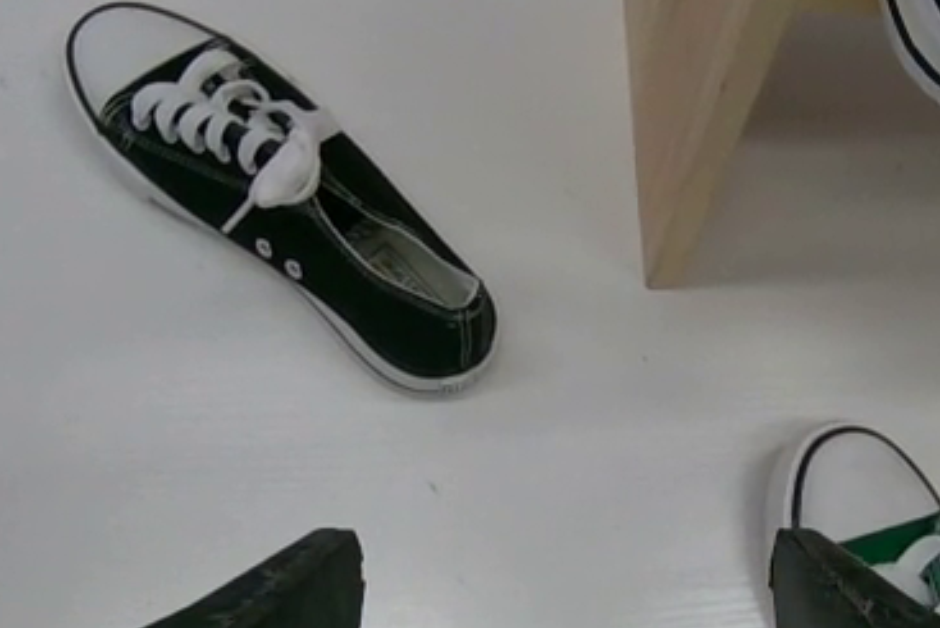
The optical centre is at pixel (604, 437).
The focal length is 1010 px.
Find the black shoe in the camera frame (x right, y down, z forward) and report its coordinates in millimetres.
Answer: (-162, -125, 420)
